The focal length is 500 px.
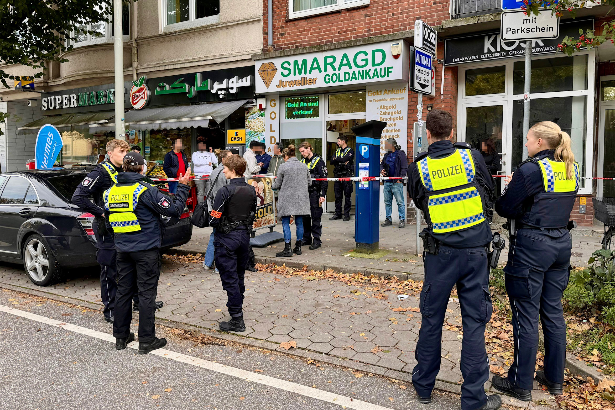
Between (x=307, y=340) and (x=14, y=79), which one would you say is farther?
(x=14, y=79)

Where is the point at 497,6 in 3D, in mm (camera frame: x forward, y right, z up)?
(10125, 3867, 4055)

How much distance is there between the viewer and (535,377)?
3781 mm

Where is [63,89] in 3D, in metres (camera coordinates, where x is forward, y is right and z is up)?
(17.89, -8.80, 4.17)

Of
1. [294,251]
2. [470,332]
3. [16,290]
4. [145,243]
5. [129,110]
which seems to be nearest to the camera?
[470,332]

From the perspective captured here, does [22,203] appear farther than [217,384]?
Yes

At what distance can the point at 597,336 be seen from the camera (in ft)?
14.2

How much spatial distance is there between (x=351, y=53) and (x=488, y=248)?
8.85 m

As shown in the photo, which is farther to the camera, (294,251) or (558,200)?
(294,251)

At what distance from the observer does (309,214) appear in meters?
8.27

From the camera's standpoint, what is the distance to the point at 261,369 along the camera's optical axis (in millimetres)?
4074

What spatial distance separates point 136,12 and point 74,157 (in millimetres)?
6039

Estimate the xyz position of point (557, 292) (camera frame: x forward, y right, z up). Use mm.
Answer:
(3551, 1790, -628)

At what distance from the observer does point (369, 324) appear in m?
5.08

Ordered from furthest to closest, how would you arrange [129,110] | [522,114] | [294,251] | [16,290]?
[129,110] → [522,114] → [294,251] → [16,290]

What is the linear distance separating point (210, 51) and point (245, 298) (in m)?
9.76

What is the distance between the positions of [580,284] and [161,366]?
161 inches

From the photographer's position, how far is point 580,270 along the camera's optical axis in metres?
5.78

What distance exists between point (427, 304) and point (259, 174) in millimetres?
7058

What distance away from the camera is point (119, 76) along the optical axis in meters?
11.4

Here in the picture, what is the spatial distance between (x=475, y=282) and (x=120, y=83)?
33.8 ft

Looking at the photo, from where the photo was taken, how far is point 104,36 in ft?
54.6

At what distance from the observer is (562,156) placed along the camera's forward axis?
137 inches
